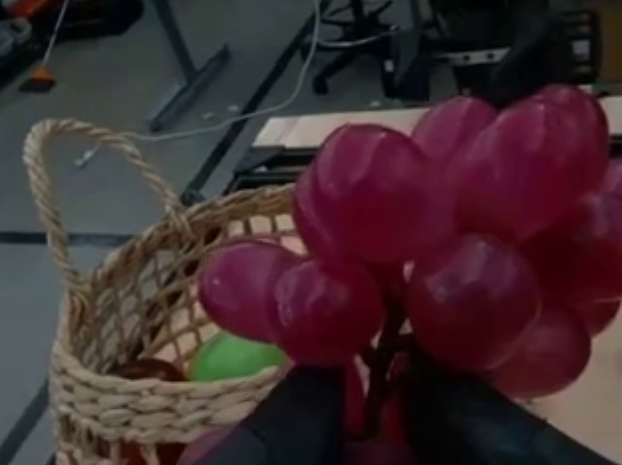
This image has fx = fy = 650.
Prompt: What is the depth value of the basket located at (126, 420)?
Response: 33.5 centimeters

Prompt: Estimate the camera's range to the red round fruit located at (469, 289).
Response: 8.9 centimeters

Prompt: Is the red round fruit located at (469, 289) more than 0.7 centimeters wide, edge to edge?
Response: yes

